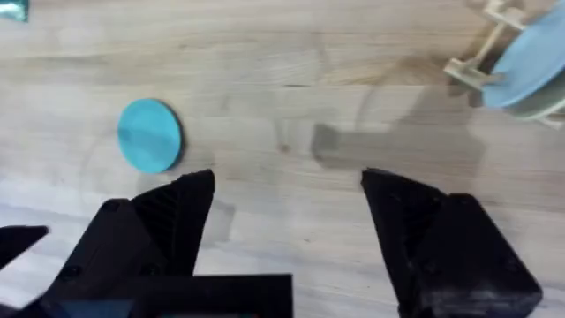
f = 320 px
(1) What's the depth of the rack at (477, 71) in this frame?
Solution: Roughly 34.6cm
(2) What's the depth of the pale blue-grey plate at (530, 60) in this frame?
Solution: Roughly 28.5cm
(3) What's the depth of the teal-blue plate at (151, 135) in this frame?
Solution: Roughly 49.5cm
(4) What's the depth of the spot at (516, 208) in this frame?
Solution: Roughly 36.4cm
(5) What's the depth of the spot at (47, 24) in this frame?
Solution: Roughly 53.2cm
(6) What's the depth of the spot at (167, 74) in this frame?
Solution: Roughly 47.6cm
